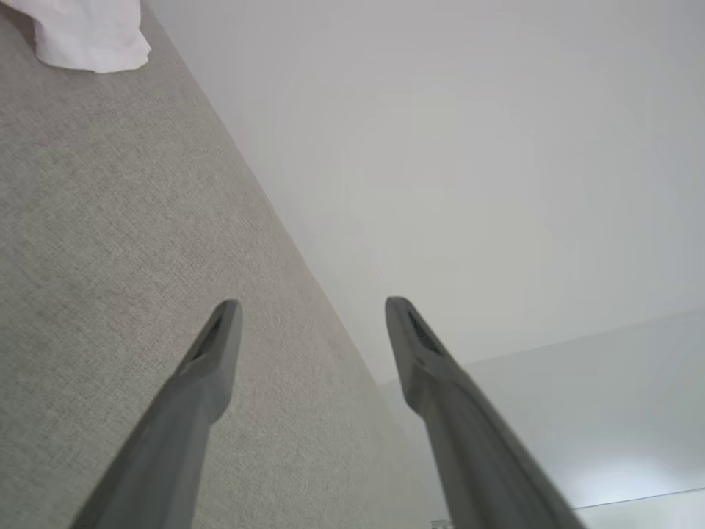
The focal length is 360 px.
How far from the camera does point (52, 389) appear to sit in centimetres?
13.6

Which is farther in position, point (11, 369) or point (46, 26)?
point (46, 26)

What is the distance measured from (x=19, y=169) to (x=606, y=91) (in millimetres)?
573

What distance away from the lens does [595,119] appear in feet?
1.565

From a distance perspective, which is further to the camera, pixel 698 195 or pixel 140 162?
pixel 698 195

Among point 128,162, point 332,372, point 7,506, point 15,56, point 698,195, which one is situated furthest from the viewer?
point 698,195

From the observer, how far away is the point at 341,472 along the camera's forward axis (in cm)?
32.8

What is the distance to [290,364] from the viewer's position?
1.018 feet

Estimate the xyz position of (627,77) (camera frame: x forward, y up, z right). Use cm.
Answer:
(43.5, 21.9, 32.1)

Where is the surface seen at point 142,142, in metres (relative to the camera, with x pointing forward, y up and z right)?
(0.231, 0.083, -0.143)

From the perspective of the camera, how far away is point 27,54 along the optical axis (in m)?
0.168

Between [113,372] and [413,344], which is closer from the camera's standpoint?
[413,344]

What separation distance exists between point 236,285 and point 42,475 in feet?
0.540

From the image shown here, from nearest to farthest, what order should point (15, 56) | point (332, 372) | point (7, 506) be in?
point (7, 506), point (15, 56), point (332, 372)

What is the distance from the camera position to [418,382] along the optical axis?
0.081 m

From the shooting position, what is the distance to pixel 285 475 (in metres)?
0.253

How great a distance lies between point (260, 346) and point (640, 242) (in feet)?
1.990

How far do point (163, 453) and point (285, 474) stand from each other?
22.7cm

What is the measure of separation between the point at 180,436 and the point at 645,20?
563mm

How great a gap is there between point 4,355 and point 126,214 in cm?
9.8

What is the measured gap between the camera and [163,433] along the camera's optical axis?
0.062 m

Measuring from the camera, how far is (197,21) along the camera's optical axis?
17.68 inches

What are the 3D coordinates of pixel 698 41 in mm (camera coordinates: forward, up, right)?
(403, 245, 380)
